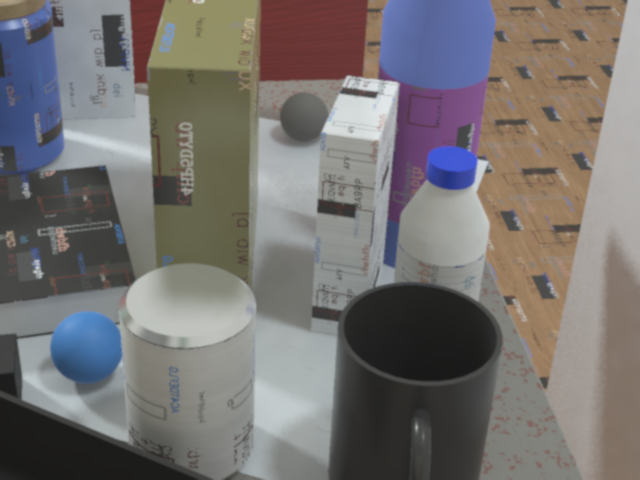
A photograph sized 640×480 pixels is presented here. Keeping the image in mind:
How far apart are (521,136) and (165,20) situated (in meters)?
2.306

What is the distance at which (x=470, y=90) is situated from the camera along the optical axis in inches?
29.49

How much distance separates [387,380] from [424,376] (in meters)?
0.106

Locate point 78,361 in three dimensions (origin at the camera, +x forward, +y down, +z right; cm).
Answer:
(68.1, 7.4, -14.7)

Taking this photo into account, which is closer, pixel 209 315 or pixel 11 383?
pixel 209 315

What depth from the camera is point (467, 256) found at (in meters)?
0.680

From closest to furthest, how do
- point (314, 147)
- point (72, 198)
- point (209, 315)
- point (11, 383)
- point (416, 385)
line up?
point (416, 385) → point (209, 315) → point (11, 383) → point (72, 198) → point (314, 147)

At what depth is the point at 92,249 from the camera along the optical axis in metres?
0.776

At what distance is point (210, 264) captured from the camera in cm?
72.2

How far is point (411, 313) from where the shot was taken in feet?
2.094

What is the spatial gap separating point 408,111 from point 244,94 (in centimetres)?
14.6

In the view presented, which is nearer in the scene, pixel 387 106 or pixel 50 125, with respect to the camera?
pixel 387 106

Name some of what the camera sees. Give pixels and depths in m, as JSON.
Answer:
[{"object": "ball", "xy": [86, 347], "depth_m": 0.680}]

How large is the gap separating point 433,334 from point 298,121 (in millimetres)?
358

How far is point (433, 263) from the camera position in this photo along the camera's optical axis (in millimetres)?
680

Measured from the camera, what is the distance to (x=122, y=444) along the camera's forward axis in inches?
23.12

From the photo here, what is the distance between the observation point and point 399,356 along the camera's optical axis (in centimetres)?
65.6

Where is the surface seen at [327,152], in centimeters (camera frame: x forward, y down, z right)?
(68.1, -5.3, 0.5)
